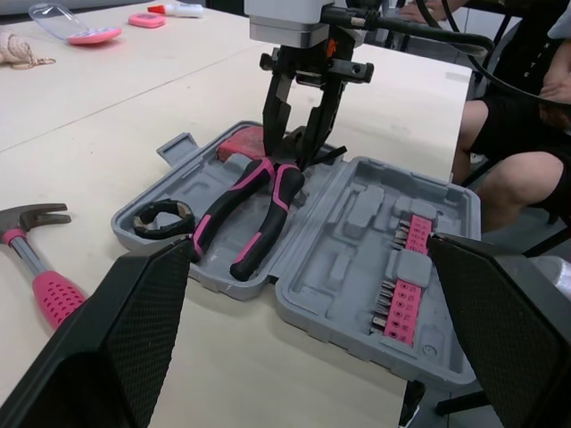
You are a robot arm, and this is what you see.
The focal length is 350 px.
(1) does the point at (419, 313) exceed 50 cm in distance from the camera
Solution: No
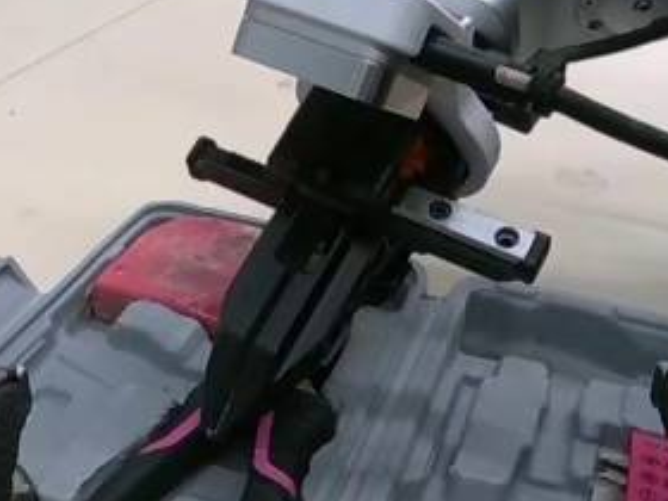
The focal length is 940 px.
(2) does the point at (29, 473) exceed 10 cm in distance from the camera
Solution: Yes
